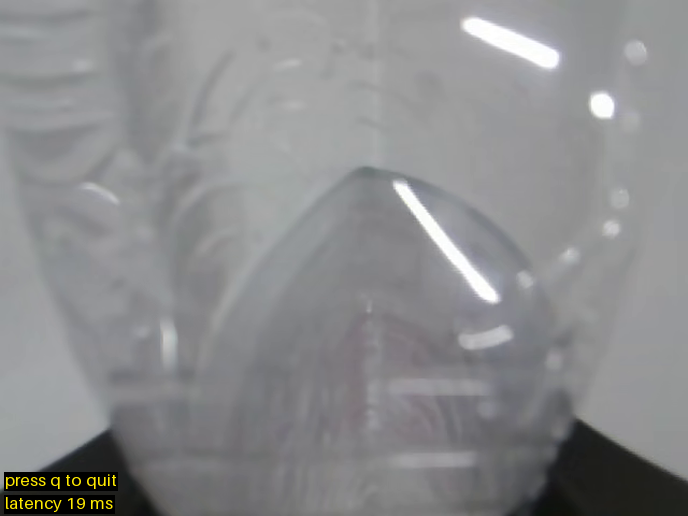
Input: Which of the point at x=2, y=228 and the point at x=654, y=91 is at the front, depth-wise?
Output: the point at x=2, y=228
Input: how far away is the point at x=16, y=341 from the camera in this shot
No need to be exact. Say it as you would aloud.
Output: two hundred seventy-two millimetres
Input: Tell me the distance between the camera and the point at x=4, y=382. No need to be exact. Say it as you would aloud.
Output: two hundred sixty-eight millimetres
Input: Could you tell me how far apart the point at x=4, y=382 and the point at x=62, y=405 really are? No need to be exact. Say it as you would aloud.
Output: forty-seven millimetres
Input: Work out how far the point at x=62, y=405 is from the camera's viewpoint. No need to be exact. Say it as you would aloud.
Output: three hundred seven millimetres
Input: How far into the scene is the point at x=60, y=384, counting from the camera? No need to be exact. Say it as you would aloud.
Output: three hundred five millimetres
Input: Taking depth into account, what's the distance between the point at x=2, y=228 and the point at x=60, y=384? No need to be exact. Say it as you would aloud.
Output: ninety-eight millimetres
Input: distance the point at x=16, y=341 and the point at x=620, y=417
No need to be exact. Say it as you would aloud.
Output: three hundred thirty-five millimetres
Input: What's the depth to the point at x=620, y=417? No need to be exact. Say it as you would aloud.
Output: three hundred ten millimetres
